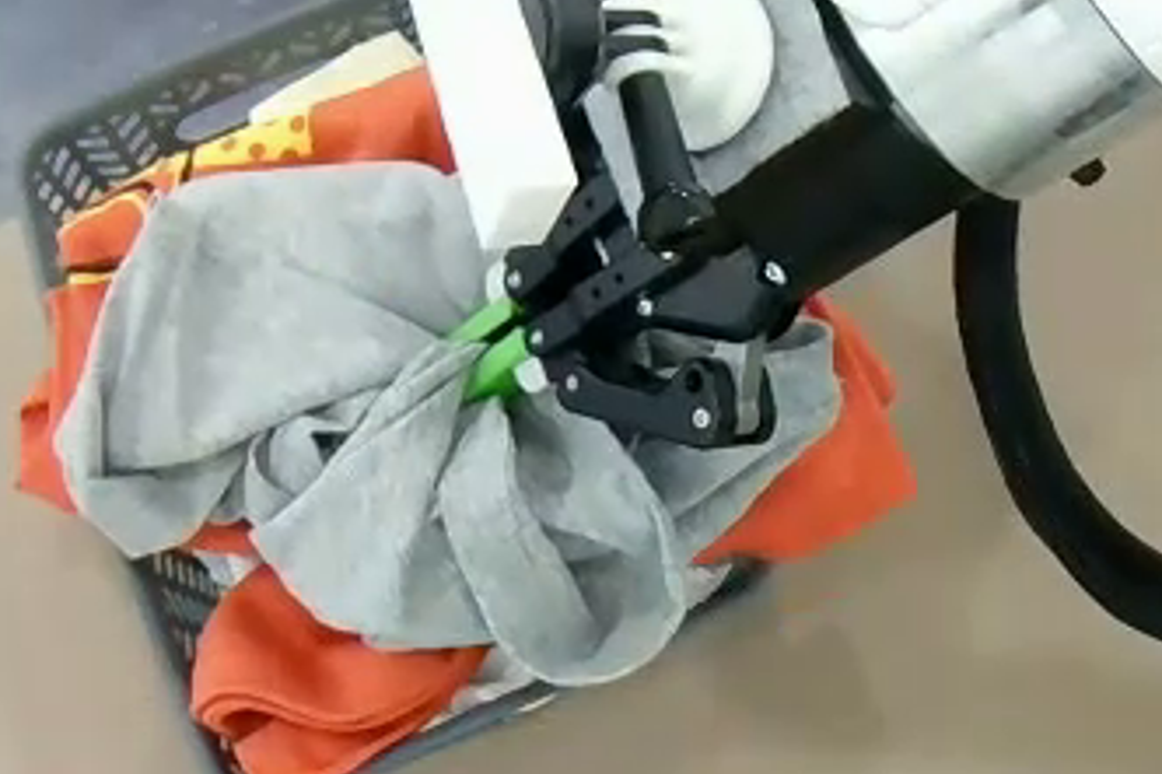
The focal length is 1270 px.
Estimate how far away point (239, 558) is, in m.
0.45
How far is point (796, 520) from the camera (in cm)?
44.2
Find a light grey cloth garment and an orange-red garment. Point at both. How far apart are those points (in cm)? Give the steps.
Light grey cloth garment: at (267, 379), depth ≈ 38.5 cm
Orange-red garment: at (309, 702), depth ≈ 41.2 cm
Difference in the image plane ≈ 10.5 cm
Depth difference = 41.2 - 38.5 = 2.7 cm
Total distance = √(difference in the image plane² + depth difference²) = √(10.5² + 2.7²) = 10.8 cm
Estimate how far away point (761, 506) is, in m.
0.43
